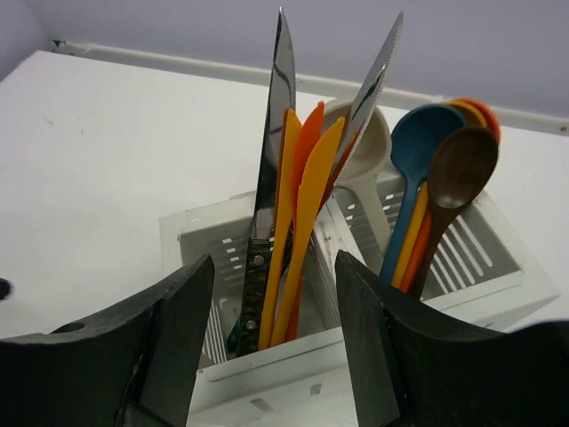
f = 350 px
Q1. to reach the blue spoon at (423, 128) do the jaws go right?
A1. Yep

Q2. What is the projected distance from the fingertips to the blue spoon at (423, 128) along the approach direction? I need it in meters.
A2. 0.08 m

